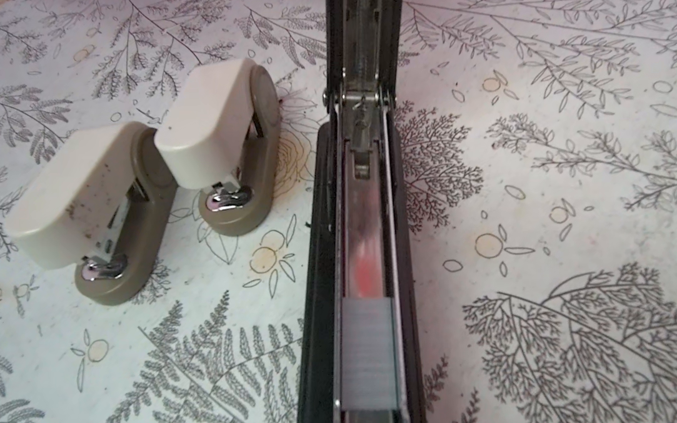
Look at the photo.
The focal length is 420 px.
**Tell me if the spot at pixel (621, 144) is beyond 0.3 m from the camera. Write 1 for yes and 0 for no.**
0

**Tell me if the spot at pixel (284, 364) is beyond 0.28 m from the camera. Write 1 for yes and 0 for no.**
0

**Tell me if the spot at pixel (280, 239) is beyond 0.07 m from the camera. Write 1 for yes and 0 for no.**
1

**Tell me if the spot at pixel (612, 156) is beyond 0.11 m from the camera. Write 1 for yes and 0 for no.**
1

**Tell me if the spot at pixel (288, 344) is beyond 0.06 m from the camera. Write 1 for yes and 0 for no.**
1

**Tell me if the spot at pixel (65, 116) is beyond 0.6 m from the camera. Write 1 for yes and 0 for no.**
0

